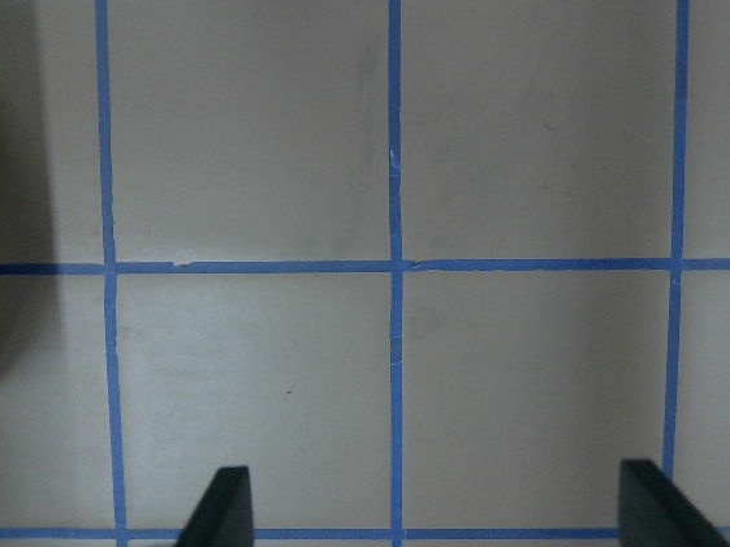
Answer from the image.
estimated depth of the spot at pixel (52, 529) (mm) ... 556
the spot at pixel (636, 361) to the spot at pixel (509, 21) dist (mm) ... 308
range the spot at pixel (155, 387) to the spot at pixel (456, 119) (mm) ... 347
